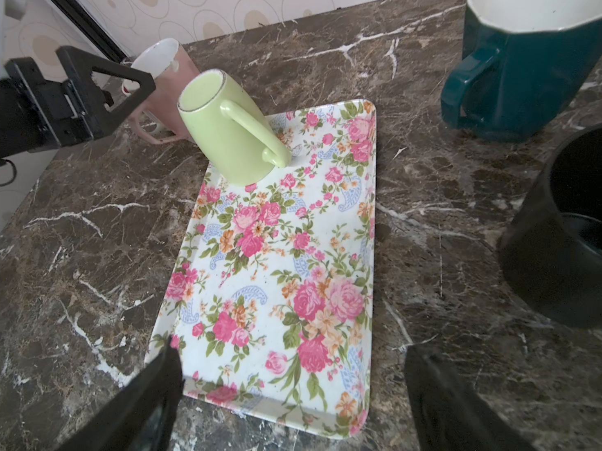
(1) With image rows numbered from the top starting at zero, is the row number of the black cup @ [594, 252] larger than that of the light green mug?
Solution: Yes
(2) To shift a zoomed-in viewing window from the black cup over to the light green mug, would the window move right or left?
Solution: Left
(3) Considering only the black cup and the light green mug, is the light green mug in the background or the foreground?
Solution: The background
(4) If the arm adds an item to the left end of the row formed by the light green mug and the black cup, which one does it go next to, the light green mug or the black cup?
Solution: The light green mug
